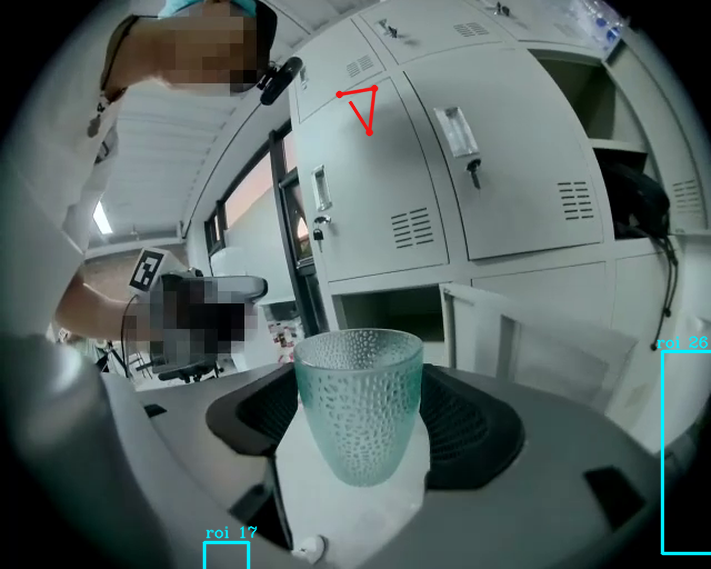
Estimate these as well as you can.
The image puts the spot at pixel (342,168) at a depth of 12.3 in.
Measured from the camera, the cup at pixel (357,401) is 2.5 in away.
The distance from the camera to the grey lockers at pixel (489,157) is 7.2 in.
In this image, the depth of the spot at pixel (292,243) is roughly 54.6 in.
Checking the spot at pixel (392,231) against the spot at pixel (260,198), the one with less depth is the spot at pixel (392,231).
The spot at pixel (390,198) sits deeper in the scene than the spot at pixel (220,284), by 4.6 in.
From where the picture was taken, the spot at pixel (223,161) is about 55.5 in away.
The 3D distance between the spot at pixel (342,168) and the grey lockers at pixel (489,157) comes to 10.7 in.
